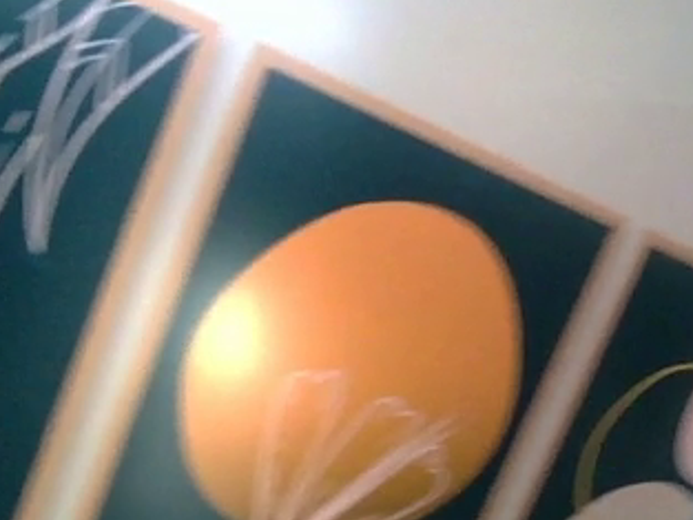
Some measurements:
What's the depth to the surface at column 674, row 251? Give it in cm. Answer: 71 centimeters.
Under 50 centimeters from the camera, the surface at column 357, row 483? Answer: No.
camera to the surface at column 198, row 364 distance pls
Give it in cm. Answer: 56 centimeters.
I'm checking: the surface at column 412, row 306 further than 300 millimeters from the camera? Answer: Yes.
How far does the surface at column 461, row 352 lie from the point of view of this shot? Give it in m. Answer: 0.64 meters.
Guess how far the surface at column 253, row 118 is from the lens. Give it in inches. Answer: 21 inches.
